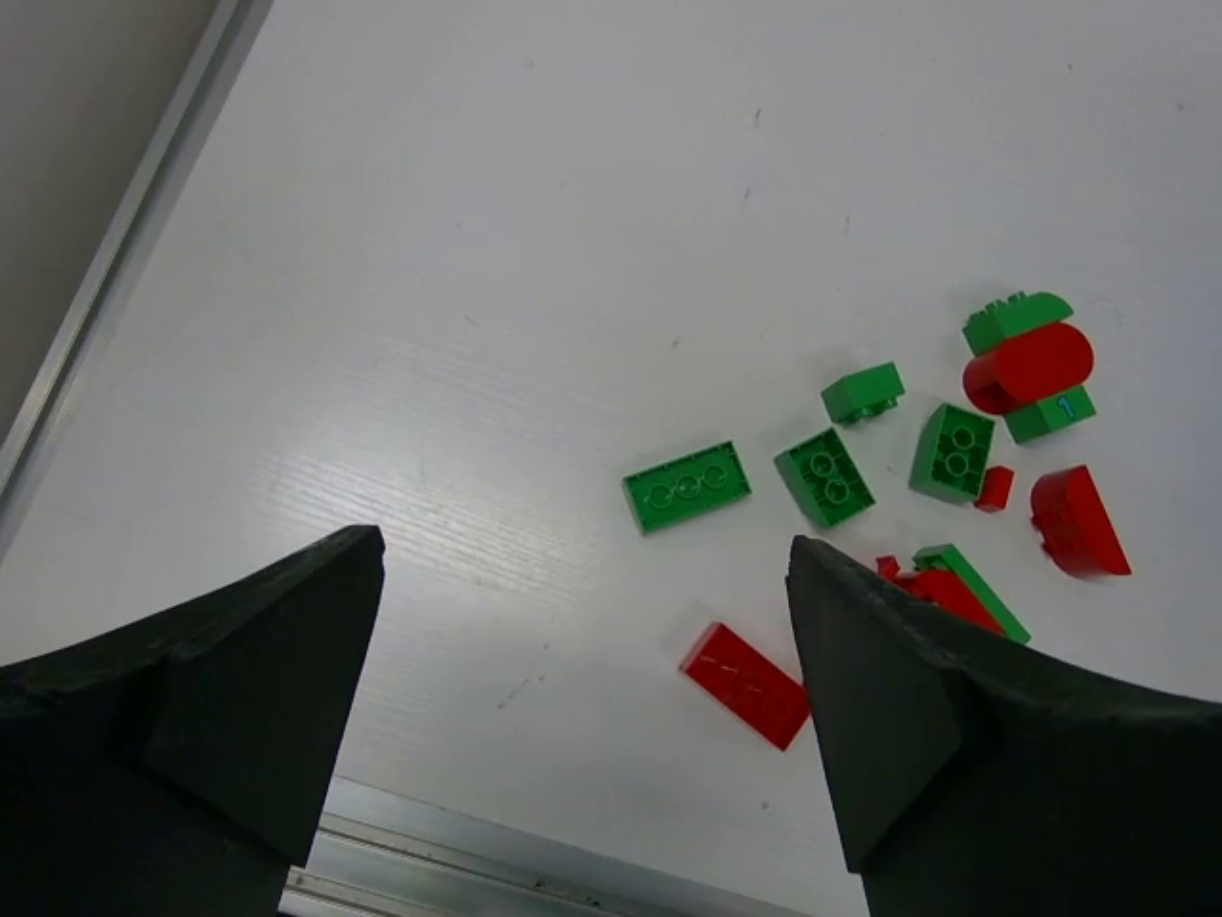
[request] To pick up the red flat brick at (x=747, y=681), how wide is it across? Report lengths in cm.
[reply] 3 cm.
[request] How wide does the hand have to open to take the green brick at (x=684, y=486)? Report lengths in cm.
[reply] 3 cm.
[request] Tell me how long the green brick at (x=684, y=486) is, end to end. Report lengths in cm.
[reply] 6 cm.
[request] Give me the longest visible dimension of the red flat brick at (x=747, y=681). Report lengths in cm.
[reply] 7 cm.
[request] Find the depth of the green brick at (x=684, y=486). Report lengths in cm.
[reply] 40 cm.
